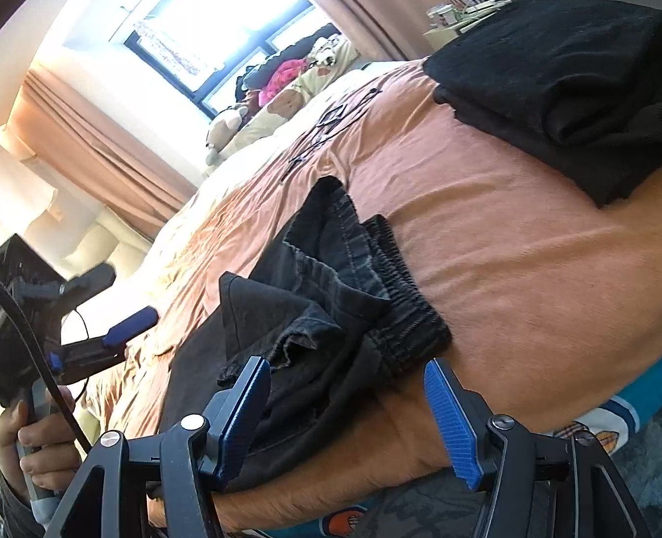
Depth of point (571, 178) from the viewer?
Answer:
around 17.1 centimetres
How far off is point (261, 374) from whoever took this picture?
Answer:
around 10.9 centimetres
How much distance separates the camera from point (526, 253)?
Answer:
around 18.4 centimetres
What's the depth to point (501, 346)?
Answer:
around 16.3 centimetres
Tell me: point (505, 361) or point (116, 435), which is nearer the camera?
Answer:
point (116, 435)
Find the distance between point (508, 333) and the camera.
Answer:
around 16.4 centimetres
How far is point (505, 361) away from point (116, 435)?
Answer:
around 18.9 centimetres
